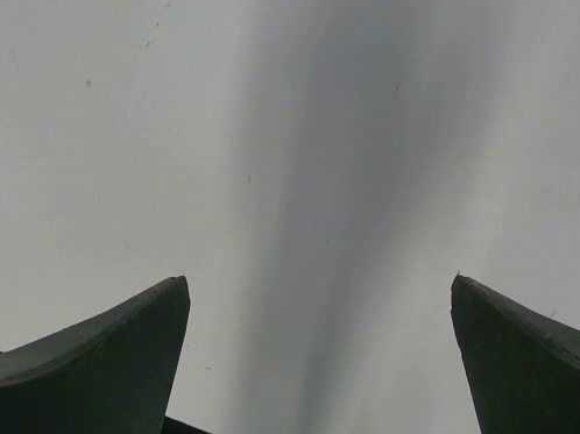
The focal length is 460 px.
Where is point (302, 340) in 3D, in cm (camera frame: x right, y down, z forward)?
(0.9, 9.1, 33.1)

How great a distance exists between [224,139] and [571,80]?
8.81 inches

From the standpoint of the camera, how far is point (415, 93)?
0.285 meters

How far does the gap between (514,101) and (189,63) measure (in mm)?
217

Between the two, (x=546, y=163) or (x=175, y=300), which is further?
(x=546, y=163)

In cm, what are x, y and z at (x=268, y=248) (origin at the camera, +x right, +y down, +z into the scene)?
(-1.5, 2.3, 32.9)

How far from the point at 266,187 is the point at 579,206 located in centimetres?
20.2

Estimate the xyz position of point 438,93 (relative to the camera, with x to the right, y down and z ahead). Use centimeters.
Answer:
(9.3, -7.7, 28.1)

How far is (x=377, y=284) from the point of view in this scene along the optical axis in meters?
0.309

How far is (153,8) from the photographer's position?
0.330 m

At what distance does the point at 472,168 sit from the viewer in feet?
0.920

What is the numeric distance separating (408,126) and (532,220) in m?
0.098

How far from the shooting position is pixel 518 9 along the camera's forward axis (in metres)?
0.261

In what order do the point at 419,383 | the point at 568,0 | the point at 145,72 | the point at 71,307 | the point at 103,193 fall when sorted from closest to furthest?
the point at 568,0, the point at 419,383, the point at 145,72, the point at 103,193, the point at 71,307

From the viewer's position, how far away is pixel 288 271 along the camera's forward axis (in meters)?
0.327

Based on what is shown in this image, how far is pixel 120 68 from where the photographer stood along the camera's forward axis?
34.4 centimetres

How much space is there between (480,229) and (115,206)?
268 millimetres

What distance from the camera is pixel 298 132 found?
311 millimetres

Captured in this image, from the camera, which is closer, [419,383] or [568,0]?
[568,0]

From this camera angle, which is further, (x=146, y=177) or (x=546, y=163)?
(x=146, y=177)

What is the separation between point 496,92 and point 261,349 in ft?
0.788

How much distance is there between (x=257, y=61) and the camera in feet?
1.025

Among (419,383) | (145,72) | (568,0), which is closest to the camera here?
(568,0)
